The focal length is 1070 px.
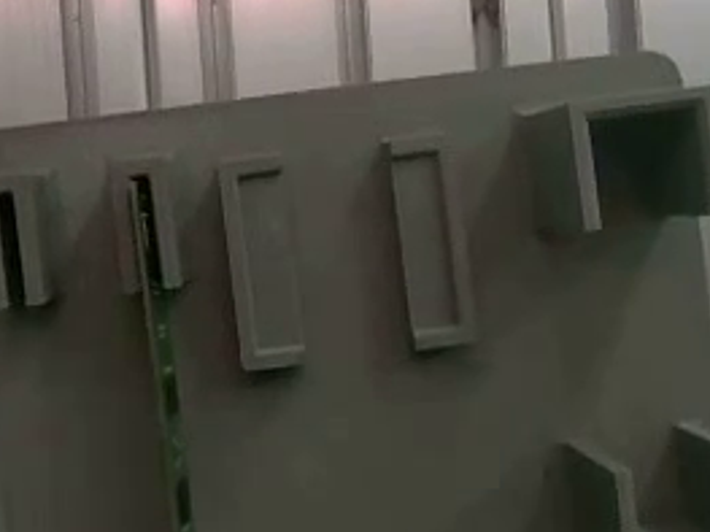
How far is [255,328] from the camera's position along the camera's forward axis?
0.292 metres

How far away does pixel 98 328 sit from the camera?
0.296 metres

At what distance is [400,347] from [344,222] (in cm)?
3.8

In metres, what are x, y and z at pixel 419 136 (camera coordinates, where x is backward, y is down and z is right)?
(-0.294, -0.035, 0.017)

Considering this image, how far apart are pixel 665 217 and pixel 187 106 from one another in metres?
0.137

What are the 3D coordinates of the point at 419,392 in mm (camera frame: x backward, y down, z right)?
(-308, 35, 18)

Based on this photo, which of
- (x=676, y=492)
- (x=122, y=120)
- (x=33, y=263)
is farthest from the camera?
(x=676, y=492)

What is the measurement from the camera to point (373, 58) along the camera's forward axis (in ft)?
1.013

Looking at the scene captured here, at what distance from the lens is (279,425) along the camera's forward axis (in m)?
0.304

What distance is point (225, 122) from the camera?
29.6 centimetres

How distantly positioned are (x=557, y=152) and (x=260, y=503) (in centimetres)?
12.6

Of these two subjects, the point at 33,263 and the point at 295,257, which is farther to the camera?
the point at 295,257

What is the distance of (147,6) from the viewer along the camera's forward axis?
0.992ft

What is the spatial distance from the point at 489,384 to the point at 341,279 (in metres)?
0.052

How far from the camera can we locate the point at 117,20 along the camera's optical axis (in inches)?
11.82

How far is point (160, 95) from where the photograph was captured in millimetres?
303

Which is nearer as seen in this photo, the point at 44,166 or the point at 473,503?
the point at 44,166
